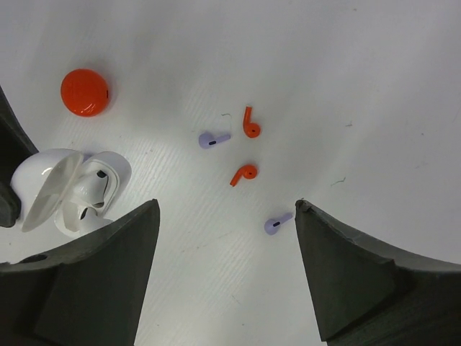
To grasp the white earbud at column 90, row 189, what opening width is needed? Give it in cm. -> The true width of the white earbud at column 90, row 189 is 1.2 centimeters.
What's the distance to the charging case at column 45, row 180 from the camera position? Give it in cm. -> Relative to the camera, the charging case at column 45, row 180 sits at a depth of 11.5 centimeters.
